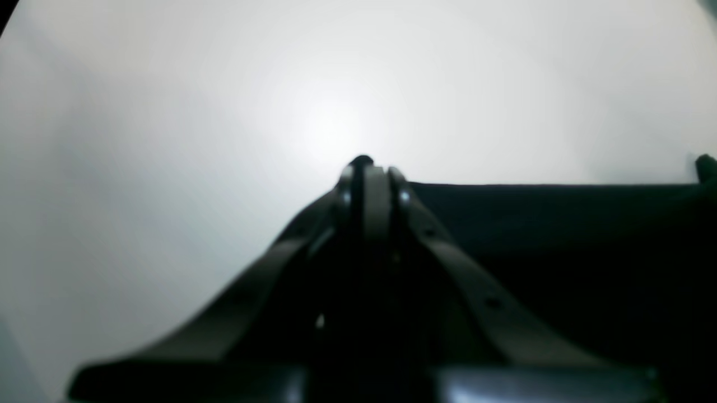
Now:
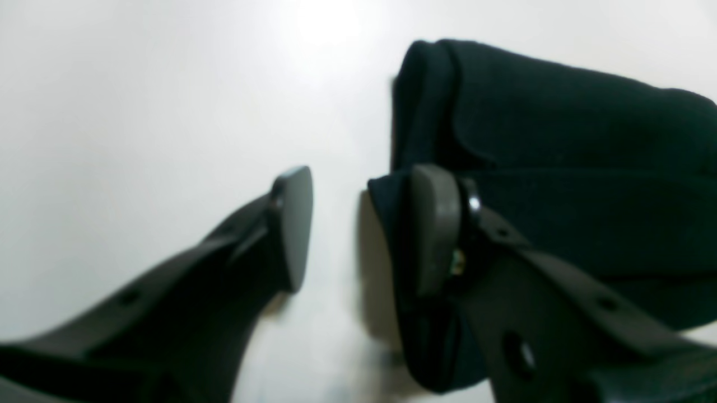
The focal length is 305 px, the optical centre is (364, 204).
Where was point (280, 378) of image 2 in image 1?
out of view
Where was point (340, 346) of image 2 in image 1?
out of view
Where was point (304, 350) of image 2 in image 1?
out of view
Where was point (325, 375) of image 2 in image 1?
out of view
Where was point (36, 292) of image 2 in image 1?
out of view
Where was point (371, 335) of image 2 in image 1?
out of view
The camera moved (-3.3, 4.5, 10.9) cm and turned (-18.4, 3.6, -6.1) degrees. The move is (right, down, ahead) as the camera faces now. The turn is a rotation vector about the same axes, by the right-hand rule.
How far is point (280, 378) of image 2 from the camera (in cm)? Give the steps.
Match in image 1: out of view, so can't triangulate
Depth ≈ 12.9 cm
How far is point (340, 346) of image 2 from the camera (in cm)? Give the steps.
Match in image 1: out of view, so can't triangulate
Depth ≈ 13.5 cm
